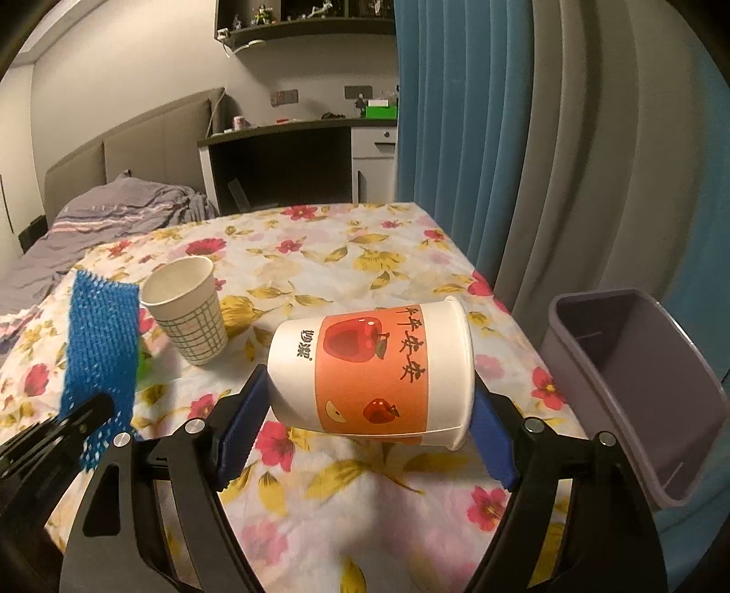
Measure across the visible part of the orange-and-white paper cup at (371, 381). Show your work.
True size ≈ 5.4 cm
Opposite edges: (365, 310), (377, 441)
Size in pixels = √((377 − 365)² + (441 − 310)²) = 132 px
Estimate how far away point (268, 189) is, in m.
1.453
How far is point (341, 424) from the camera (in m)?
0.101
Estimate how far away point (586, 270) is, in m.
0.337
